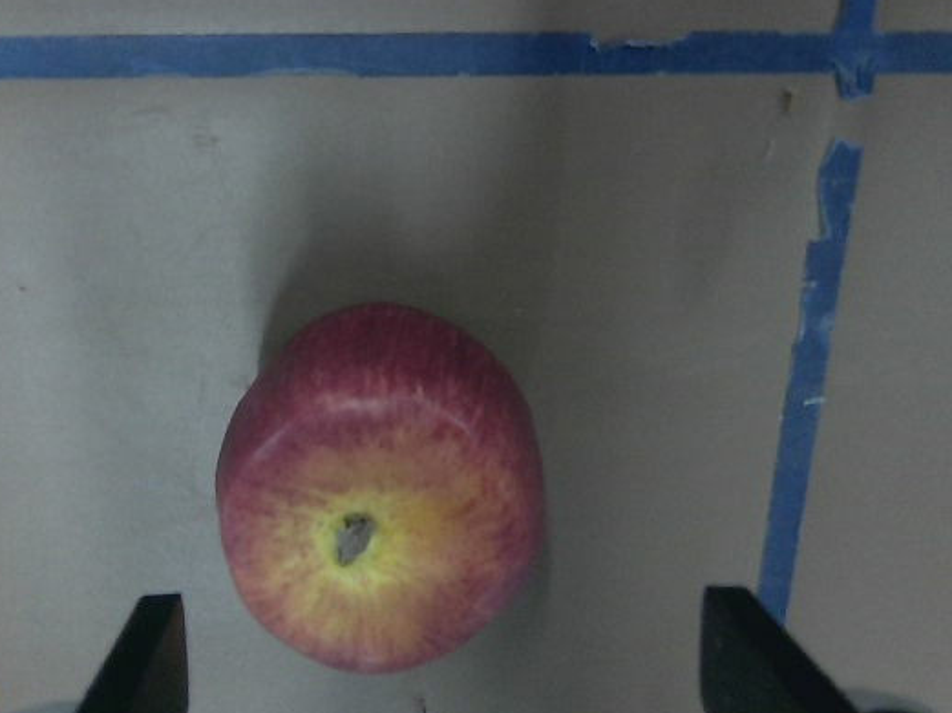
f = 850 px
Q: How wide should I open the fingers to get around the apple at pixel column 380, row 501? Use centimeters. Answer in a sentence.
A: Side to side, the width of the apple at pixel column 380, row 501 is about 8.0 cm.
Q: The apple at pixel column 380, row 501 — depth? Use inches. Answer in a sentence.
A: The apple at pixel column 380, row 501 sits 6.9 in from the camera.
